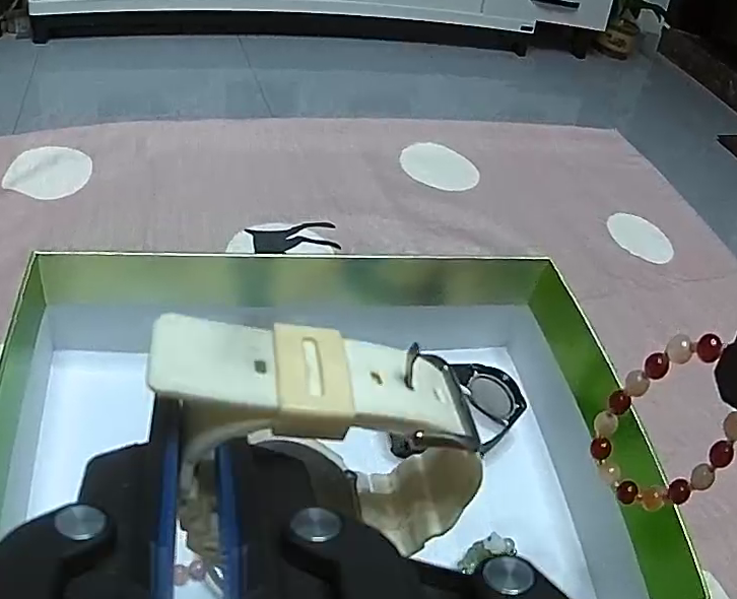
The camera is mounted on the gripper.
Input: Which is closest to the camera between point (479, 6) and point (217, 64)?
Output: point (217, 64)
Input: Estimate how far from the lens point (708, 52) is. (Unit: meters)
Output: about 2.42 meters
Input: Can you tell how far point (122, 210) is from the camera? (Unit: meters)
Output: about 0.41 meters
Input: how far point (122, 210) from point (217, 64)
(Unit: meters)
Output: about 1.33 meters
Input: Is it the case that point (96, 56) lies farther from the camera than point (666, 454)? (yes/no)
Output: yes
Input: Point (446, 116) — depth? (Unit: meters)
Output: about 1.63 meters
